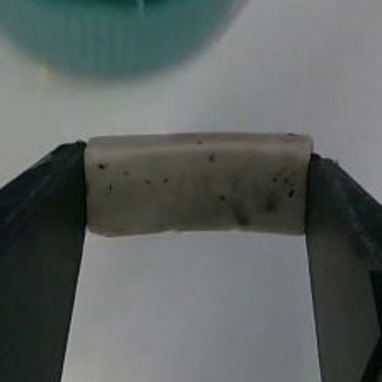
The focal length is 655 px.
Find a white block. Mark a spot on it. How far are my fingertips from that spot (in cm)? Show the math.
Where the fingertips would meet: at (195, 170), depth ~ 14.9 cm
White block: at (198, 183), depth ~ 14.3 cm
Ahead = object depth - fingertip depth = 14.3 - 14.9 = -0.6 cm
Right of the fingertips ~ 0.1 cm
Down from the fingertips ~ 0.2 cm
Total distance = sqrt(ahead**2 + right**2 + down**2) = sqrt((-0.6)**2 + 0.1**2 + 0.2**2) = 0.6 cm
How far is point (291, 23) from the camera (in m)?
0.384
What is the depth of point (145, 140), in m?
0.146
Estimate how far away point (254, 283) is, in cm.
32.6
